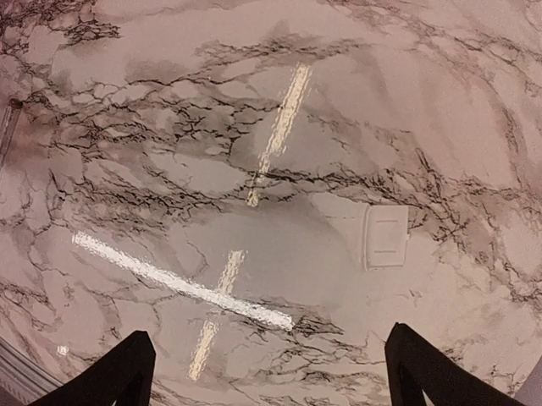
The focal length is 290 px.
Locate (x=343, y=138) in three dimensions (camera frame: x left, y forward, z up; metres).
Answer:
(-0.056, 0.199, 0.044)

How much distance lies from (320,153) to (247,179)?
0.055 meters

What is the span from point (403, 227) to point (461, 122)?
0.098 meters

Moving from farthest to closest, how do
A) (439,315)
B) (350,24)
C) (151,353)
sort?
(439,315) → (350,24) → (151,353)

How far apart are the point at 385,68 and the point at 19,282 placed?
407 mm

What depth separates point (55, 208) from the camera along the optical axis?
218 millimetres

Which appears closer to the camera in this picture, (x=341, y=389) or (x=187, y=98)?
(x=187, y=98)

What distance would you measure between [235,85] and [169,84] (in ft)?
0.165

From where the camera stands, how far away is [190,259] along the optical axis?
216mm

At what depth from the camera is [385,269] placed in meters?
0.209

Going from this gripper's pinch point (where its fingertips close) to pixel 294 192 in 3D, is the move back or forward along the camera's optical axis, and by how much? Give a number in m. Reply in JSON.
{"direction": "forward", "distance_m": 0.112}

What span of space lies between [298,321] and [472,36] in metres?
0.285

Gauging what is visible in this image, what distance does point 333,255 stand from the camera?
0.687 ft

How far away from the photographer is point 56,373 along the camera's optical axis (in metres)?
0.246

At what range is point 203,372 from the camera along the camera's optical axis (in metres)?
0.229

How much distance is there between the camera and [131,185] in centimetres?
21.1

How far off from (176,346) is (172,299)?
0.048 m

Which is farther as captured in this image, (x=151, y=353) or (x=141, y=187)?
(x=141, y=187)

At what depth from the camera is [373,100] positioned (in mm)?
194

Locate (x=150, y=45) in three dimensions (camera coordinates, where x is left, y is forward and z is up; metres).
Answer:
(0.090, 0.197, 0.123)

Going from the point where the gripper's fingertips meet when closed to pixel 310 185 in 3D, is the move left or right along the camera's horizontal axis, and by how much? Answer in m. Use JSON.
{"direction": "right", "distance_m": 0.030}

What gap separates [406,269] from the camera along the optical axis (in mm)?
208

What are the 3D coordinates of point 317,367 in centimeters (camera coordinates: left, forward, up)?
(-4.6, 22.2, -14.4)

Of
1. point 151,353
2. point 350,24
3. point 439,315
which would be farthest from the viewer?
point 439,315

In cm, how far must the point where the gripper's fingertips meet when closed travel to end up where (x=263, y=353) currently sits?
15.0

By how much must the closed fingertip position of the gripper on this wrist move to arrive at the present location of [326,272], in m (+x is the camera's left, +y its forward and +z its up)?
(-0.044, 0.117, -0.003)
